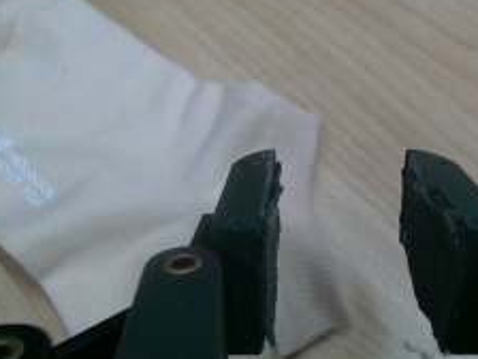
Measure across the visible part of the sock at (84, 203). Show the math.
Real span ≈ 8.8 cm
Opposite edges: (43, 289), (159, 53)
Span in pixels = √((159 - 43)² + (289 - 53)²) = 263 px
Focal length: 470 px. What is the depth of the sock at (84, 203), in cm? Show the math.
Distance from the camera = focal length · real span / span in pixels = 470 · 8.8 / 263 = 15.7 cm
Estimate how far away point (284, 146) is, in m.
0.152
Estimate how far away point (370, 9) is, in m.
0.193
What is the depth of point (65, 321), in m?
0.118
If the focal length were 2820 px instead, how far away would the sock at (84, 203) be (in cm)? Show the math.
Distance from the camera = focal length · real span / span in pixels = 2820 · 8.8 / 263 = 94.4 cm
